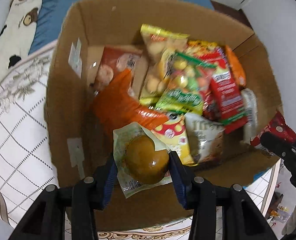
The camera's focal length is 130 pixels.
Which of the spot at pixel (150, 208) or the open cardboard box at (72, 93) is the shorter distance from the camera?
spot at pixel (150, 208)
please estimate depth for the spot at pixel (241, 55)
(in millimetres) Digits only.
220
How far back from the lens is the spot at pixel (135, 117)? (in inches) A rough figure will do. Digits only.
6
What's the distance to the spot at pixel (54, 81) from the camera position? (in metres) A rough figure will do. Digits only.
0.09
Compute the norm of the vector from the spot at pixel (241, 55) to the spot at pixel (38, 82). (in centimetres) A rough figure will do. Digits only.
41
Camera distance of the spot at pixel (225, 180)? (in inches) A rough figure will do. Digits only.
6
